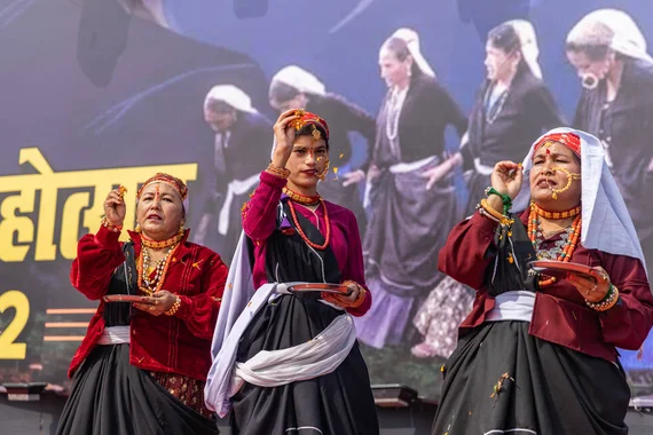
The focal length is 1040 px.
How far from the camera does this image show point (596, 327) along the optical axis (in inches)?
138

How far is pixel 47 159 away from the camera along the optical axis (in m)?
6.16

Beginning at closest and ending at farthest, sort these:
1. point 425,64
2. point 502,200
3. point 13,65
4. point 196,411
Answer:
1. point 502,200
2. point 196,411
3. point 425,64
4. point 13,65

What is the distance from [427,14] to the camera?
5.46 m

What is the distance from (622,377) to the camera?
355cm

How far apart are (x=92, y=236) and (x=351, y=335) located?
1237 mm

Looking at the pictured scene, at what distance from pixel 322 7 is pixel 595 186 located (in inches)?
101

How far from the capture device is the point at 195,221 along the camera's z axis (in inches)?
225

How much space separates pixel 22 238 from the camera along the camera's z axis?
240 inches

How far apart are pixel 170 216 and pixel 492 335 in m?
1.70

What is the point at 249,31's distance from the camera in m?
5.86

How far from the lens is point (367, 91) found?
5490 mm

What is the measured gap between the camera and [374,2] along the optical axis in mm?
5605

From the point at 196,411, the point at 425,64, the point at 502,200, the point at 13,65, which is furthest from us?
the point at 13,65

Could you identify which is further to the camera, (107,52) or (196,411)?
(107,52)

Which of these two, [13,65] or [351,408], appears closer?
[351,408]

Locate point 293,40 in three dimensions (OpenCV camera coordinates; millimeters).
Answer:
(-181, -979, 5732)

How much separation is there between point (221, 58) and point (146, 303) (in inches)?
80.4

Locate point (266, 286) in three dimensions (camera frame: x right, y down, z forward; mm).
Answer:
(-225, 260, 3880)

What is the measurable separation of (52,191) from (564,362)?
12.0 feet

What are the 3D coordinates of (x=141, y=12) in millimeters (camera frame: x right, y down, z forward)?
(-1095, -1217, 6137)

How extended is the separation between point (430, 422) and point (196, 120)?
84.2 inches
